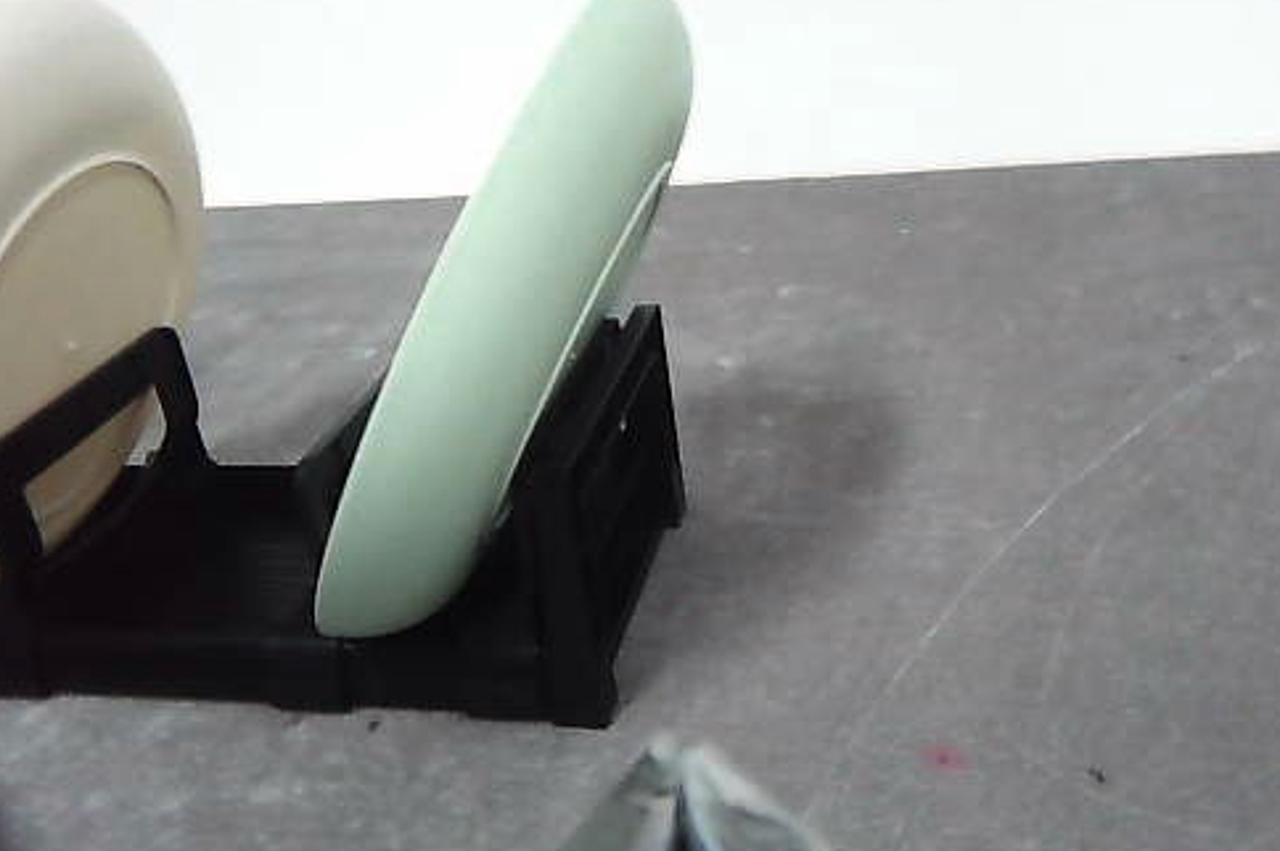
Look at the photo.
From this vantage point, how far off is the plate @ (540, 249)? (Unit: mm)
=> 243 millimetres.
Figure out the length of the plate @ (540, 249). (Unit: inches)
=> 6.8 inches.
